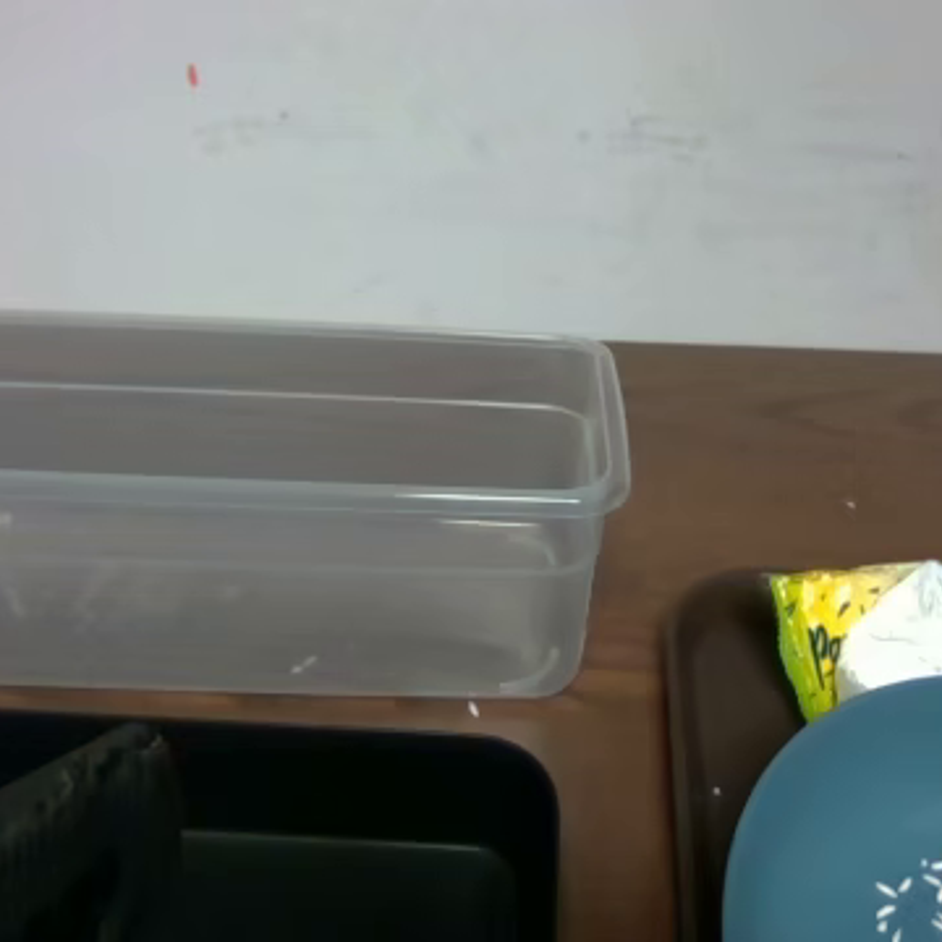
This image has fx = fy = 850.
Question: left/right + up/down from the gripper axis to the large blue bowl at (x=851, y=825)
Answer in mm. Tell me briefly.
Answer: It's 87 mm to the right and 137 mm down.

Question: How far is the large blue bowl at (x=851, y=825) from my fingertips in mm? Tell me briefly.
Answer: About 198 mm from the large blue bowl at (x=851, y=825).

